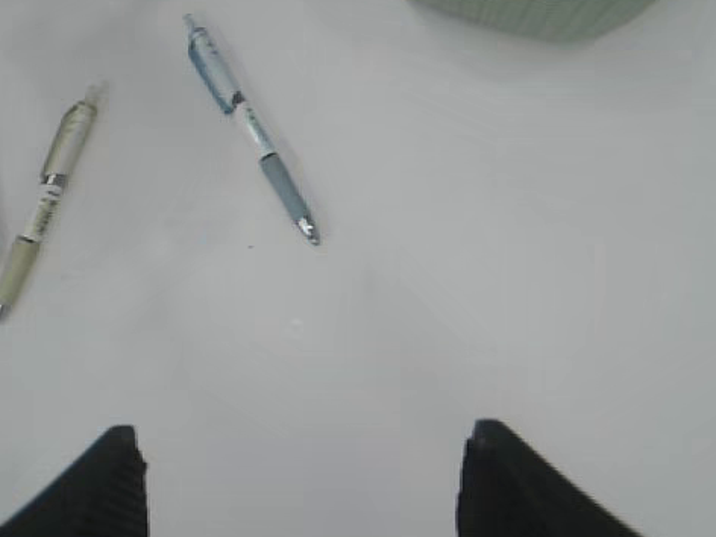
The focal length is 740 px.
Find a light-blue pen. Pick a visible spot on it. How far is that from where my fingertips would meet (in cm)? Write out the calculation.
Where the fingertips would meet: at (299, 444), depth: about 12.1 cm
Light-blue pen: at (204, 52), depth: about 42.1 cm
Forward = object depth - fingertip depth = 42.1 - 12.1 = 30.0 cm
Right of the fingertips: about -5.7 cm
Down from the fingertips: about -15.9 cm
Distance = sqrt(forward^2 + right^2 + down^2) = sqrt(30.0^2 + (-5.7)^2 + (-15.9)^2) = 34.4 cm
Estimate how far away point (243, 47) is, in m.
0.427
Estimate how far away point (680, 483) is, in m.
0.384
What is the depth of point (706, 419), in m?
0.386
